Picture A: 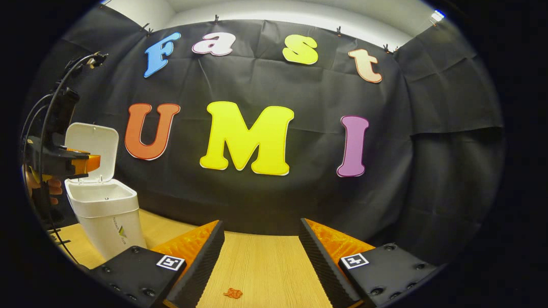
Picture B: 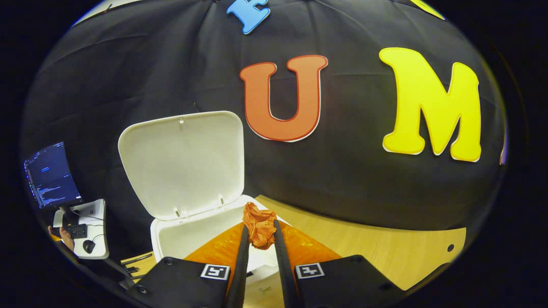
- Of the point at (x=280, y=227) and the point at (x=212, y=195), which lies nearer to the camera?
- the point at (x=280, y=227)
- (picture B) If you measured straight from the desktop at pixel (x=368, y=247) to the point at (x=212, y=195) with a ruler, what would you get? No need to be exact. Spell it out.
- fifty-four centimetres
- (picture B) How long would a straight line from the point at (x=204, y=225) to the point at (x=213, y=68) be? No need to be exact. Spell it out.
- seventy centimetres
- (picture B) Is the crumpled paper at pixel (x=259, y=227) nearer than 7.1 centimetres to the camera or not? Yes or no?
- no
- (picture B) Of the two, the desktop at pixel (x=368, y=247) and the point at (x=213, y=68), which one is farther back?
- the point at (x=213, y=68)
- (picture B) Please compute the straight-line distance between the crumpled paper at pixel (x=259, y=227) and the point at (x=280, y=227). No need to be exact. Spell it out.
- two centimetres
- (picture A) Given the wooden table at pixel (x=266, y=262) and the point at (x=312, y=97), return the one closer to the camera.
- the wooden table at pixel (x=266, y=262)
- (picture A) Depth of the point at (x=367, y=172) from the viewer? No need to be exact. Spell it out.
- seventy centimetres
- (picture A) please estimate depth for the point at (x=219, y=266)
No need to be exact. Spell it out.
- forty-one centimetres
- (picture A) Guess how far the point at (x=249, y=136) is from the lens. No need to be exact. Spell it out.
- sixty-six centimetres
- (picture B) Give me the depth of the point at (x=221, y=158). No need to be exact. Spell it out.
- twenty-six centimetres
